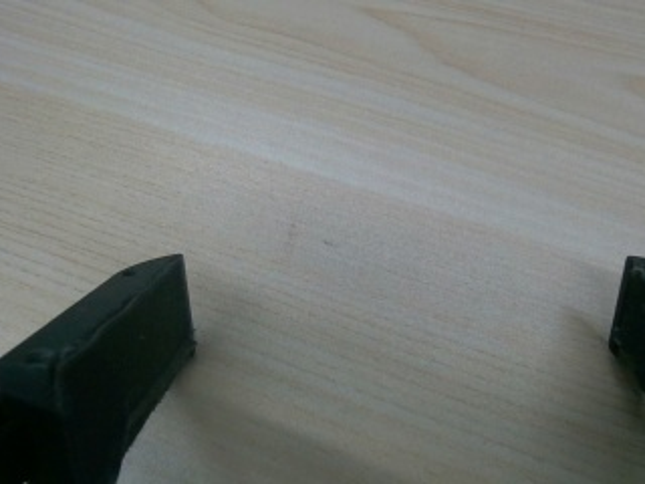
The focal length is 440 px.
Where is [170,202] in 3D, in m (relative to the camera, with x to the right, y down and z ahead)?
(-0.040, -0.010, 0.121)

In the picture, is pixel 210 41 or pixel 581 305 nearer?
pixel 581 305

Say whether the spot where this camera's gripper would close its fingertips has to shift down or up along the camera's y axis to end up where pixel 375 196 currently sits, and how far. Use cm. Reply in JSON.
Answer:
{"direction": "up", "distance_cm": 2.1}

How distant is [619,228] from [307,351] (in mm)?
87

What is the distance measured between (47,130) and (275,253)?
81 millimetres

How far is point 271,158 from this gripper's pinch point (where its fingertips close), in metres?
0.048

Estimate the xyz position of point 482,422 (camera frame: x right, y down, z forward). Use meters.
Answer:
(0.034, 0.038, 0.090)

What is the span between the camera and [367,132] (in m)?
0.128

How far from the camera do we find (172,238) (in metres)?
0.115

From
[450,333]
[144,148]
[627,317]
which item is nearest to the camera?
[627,317]

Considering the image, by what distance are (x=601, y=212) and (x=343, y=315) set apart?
0.244 ft

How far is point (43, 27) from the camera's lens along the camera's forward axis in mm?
157

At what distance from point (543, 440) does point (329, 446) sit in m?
0.045

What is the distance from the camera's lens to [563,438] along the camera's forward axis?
0.087m

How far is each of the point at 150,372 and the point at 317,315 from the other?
40 mm

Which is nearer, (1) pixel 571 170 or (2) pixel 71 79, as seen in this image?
(1) pixel 571 170

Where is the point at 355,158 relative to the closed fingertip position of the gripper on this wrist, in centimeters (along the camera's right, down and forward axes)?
(-0.9, -3.2, 1.3)

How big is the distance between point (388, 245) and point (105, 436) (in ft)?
0.235

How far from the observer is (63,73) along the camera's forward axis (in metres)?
0.146

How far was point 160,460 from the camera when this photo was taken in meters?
0.092

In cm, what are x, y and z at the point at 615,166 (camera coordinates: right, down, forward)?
(8.3, -2.2, 11.7)

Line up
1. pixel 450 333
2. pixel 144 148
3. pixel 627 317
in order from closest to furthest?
pixel 627 317, pixel 450 333, pixel 144 148

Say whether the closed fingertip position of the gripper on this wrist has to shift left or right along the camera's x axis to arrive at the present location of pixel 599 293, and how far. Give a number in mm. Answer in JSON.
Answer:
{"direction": "right", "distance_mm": 49}

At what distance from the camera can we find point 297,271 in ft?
0.357

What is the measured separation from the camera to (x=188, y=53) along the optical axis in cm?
14.7

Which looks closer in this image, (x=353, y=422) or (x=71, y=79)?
(x=353, y=422)

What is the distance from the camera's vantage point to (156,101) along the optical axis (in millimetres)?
138
